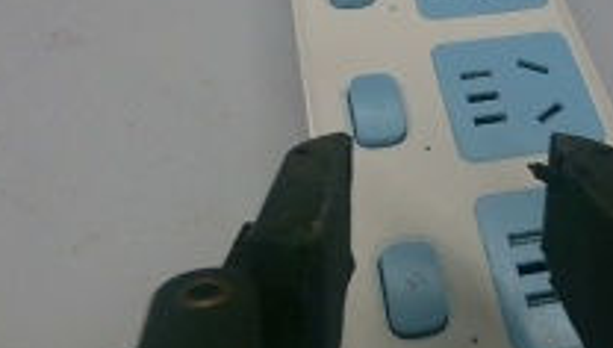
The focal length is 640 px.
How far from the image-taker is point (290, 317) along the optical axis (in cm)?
7.5

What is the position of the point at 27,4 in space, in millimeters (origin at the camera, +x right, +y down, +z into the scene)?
(-85, -53, 208)

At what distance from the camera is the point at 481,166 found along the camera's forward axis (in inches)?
5.25

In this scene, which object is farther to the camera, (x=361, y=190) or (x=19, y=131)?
(x=19, y=131)

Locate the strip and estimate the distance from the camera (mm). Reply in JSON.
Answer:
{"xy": [464, 134], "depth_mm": 137}

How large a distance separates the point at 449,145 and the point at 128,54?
105 mm

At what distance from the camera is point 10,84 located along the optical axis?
0.192 meters

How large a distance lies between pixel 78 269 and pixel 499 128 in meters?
0.105

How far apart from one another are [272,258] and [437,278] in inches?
2.25

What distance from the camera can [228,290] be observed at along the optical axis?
72 millimetres

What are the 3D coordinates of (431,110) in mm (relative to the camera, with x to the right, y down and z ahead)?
(29, -14, 142)

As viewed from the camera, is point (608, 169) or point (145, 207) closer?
point (608, 169)

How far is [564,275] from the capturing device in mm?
86

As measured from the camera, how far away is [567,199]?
0.085 meters

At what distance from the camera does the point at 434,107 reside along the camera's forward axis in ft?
0.466

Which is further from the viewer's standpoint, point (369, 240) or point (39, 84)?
point (39, 84)

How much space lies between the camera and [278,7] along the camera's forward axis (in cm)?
20.1

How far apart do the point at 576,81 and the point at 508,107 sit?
19 millimetres
